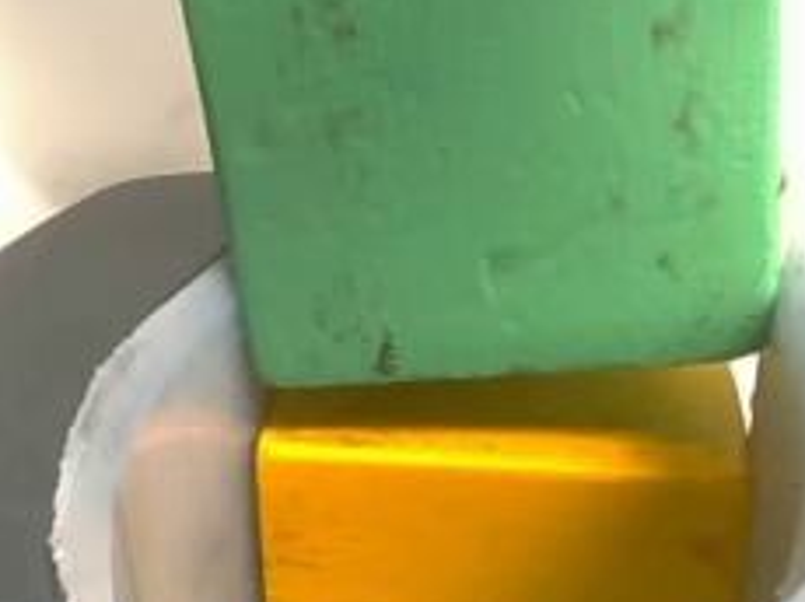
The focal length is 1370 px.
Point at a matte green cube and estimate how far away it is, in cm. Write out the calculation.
Location: (481, 15)
Edges: (200, 84), (774, 75)
Size in the image = sqrt((774 - 200)^2 + (84 - 75)^2) = 574 px
Actual size ≈ 3.7 cm
Depth = focal length * actual size / size in the image = 1370 * 3.7 / 574 = 8.8 cm
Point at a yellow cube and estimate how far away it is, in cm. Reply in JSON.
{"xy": [491, 551], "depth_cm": 10.5}
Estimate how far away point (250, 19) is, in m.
0.089
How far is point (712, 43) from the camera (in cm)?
8.5
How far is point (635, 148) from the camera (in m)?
0.088
